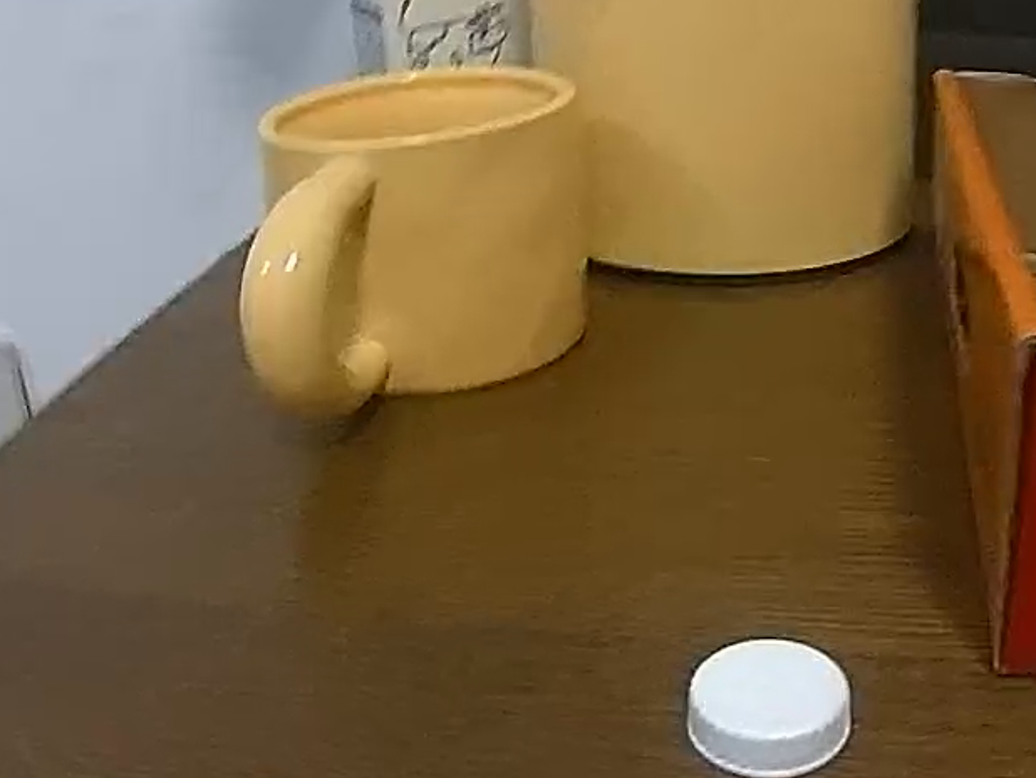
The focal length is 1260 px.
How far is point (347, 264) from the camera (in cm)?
32.0
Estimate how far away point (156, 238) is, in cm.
74.3
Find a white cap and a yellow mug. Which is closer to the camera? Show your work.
White cap: at (766, 706), depth ≈ 21.7 cm
Yellow mug: at (421, 237), depth ≈ 32.4 cm
Comparison: 21.7 < 32.4
Answer: white cap
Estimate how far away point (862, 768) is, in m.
0.218
